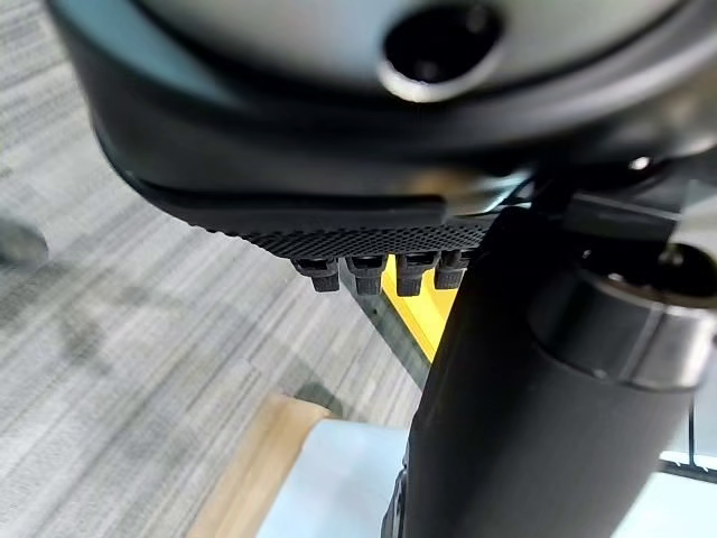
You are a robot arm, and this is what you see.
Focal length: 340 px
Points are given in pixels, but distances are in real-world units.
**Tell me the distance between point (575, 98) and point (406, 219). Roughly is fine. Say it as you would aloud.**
Thirty-three millimetres

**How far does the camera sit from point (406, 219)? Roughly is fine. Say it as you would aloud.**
Sixty-seven millimetres

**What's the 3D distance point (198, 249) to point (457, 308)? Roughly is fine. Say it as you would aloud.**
Seven hundred twenty-eight millimetres

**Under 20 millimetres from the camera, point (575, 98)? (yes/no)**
No

